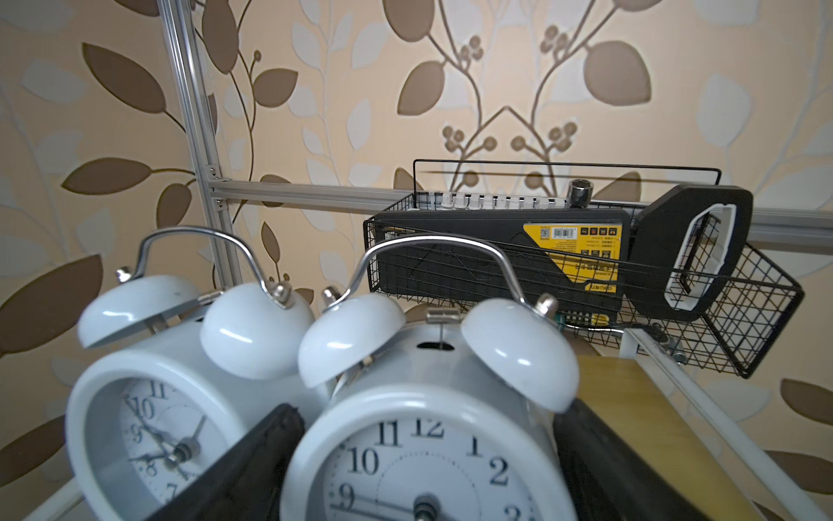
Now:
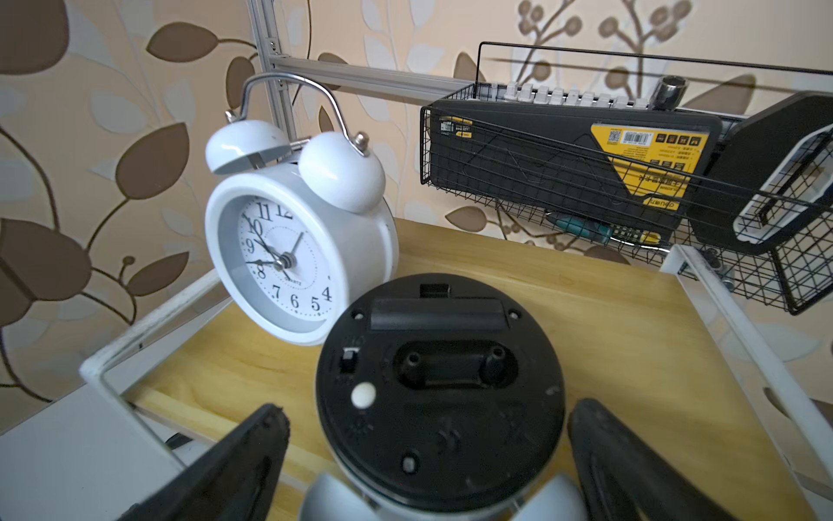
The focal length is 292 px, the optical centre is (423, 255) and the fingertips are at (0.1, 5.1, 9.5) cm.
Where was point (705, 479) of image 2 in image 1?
out of view
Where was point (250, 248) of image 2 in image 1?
[136, 436]
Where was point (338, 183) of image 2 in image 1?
[250, 348]
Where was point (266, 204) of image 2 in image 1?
[158, 381]
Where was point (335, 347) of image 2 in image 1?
out of view
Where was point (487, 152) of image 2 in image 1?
[432, 256]
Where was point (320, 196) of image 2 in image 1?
[226, 369]
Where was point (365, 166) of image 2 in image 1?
[286, 321]
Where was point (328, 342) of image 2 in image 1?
out of view
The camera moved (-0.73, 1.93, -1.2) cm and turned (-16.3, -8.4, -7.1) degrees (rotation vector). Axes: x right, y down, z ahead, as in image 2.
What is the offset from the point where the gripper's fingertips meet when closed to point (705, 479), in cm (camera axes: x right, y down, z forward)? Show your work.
Same point in image 1: out of view, so can't triangulate
Depth by eye: about 12.0 cm
Right of the camera: about 11.6 cm
Down from the camera: about 8.6 cm
Offset = (right, down, depth) - fingertips = (11.6, 8.6, 12.0) - (0.1, 5.1, 9.5) = (11.5, 3.5, 2.5) cm
Between the fingers? no
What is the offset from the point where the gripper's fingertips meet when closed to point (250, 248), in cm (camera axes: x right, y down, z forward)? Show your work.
Same point in image 1: (136, 436)
Lens distortion: small, but non-square pixels can throw off triangulation
Depth by eye: about 14.8 cm
Right of the camera = (x - centre x) * depth / focal length = (250 - 423) * 14.8 / 292 = -8.8 cm
Down from the camera = (y - centre y) * depth / focal length = (248 - 255) * 14.8 / 292 = -0.4 cm
Offset = (right, down, depth) - fingertips = (-8.8, -0.4, 14.8) - (0.1, 5.1, 9.5) = (-8.9, -5.5, 5.3) cm
Between the fingers? no
